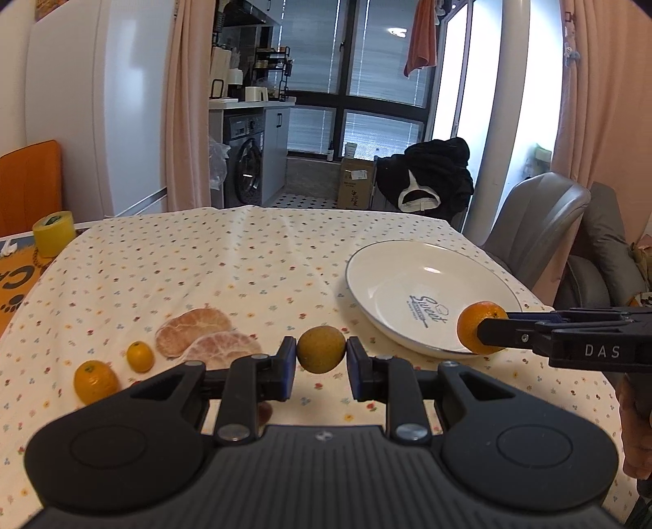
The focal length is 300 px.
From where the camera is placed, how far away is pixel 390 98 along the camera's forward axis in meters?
2.359

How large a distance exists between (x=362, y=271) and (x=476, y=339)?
164 mm

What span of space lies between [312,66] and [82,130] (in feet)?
7.633

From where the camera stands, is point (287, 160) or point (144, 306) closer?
point (144, 306)

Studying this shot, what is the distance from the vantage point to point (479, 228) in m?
1.257

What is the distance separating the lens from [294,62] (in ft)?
7.661

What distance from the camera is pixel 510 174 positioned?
3.600ft

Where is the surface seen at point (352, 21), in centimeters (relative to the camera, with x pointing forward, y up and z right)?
(200.9, 224.7, 25.8)

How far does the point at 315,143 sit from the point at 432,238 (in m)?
2.495

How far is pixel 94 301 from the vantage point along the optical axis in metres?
0.274

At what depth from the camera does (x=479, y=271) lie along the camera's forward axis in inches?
14.08

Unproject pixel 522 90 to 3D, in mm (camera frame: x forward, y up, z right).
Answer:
(888, 759, 826)

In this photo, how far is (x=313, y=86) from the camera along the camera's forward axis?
2.426 m

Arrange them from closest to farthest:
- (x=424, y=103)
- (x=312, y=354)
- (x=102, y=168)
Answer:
(x=312, y=354) < (x=102, y=168) < (x=424, y=103)

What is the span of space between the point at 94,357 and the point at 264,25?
2762mm

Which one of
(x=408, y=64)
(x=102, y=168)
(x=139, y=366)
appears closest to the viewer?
(x=139, y=366)

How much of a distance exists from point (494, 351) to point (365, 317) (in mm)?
144

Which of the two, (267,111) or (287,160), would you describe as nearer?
(267,111)

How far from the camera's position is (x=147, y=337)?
0.803ft

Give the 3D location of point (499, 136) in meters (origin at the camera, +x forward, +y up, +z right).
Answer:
(1.056, 0.591, 0.762)

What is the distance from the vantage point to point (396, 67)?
2.194 metres

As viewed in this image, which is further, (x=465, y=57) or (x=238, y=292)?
(x=465, y=57)

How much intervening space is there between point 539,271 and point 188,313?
1077mm
